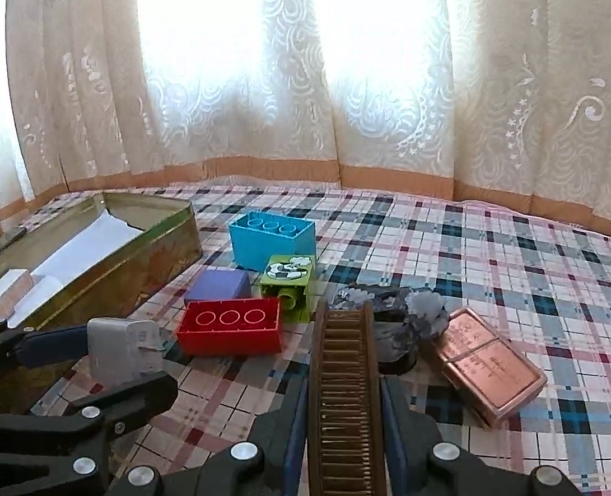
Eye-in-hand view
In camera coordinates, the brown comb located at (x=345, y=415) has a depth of four inches.
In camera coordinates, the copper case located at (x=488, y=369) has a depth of six inches.
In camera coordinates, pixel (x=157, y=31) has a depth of fifteen inches.
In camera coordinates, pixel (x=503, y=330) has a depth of eight inches.
